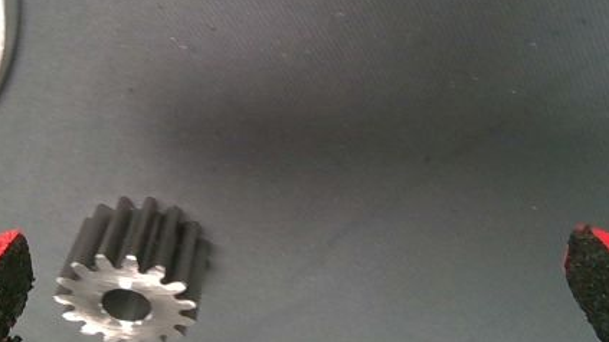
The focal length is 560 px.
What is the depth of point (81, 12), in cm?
13.8
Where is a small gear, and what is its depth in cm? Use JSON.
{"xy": [130, 279], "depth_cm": 15.5}
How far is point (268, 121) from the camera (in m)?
0.153
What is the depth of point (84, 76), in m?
0.148
